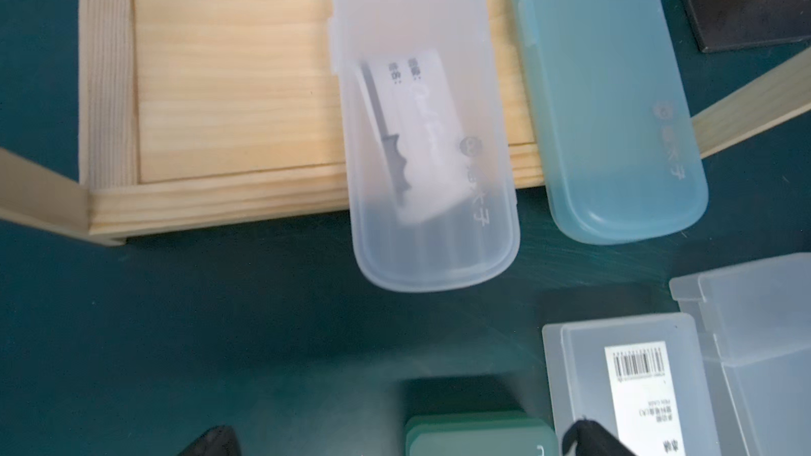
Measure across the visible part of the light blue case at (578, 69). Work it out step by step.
Real size ≈ 7.6 cm
Endpoints: (526, 80), (673, 51)
Size in the image = sqrt((673 - 526)^2 + (80 - 51)^2) = 150 px
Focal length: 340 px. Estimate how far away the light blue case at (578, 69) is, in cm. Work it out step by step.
Distance = focal length * real size / size in the image = 340 * 7.6 / 150 = 17.2 cm
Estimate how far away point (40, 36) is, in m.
0.176
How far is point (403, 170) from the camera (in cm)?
14.7
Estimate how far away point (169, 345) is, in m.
0.160
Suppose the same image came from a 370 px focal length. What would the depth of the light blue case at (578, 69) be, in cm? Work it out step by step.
Distance = focal length * real size / size in the image = 370 * 7.6 / 150 = 18.7 cm
